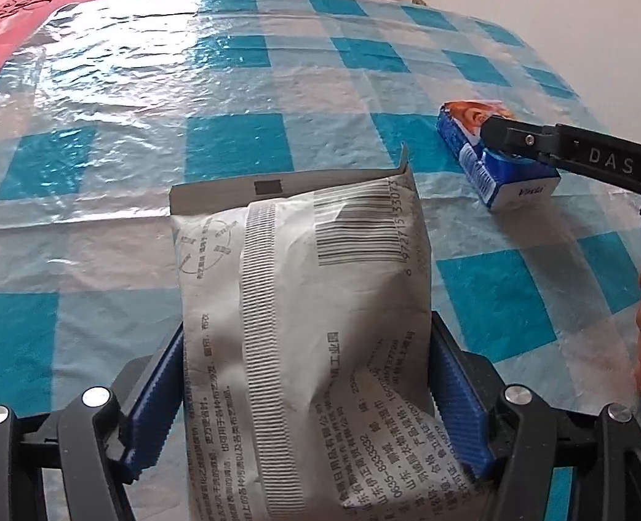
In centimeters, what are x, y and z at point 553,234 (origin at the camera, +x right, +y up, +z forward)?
(14.3, 1.3, 20.0)

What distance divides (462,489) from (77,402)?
93 mm

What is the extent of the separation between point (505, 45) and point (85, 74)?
0.44m

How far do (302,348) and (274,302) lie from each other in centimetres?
1.4

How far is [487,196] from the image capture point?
193 millimetres

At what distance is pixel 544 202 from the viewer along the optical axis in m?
0.21

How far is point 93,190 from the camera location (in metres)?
0.16

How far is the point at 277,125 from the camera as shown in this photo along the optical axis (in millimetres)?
207

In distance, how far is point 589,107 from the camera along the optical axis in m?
0.32

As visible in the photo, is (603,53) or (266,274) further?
(603,53)

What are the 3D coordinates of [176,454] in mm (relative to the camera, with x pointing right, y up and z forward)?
(-49, -69, 112)

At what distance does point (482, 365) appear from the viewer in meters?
0.09

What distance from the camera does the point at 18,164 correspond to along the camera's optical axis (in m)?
0.16

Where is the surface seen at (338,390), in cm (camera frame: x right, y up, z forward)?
(0.4, -3.1, 8.4)

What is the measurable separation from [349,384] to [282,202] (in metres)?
0.06

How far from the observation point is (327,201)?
10.6cm

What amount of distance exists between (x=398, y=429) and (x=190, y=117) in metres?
0.20

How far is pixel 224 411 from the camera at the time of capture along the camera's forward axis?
0.285ft

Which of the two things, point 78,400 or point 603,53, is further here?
point 603,53

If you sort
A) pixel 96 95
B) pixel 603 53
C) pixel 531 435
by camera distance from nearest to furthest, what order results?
pixel 531 435, pixel 96 95, pixel 603 53

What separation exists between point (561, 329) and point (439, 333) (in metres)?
0.11

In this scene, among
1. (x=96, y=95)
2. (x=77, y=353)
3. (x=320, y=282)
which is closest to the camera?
(x=320, y=282)

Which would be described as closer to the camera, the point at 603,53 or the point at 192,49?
the point at 192,49
